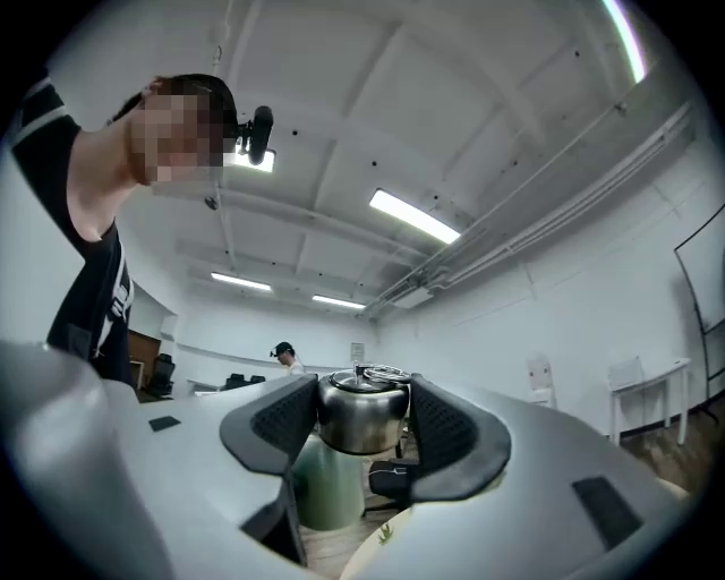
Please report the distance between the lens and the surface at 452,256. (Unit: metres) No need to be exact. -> 2.74 m
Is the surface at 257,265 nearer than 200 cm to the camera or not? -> no
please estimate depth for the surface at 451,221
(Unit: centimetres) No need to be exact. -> 264 cm
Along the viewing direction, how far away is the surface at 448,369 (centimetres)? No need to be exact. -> 282 cm
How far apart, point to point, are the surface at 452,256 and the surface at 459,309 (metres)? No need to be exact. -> 0.99 m
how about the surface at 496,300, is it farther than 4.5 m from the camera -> no
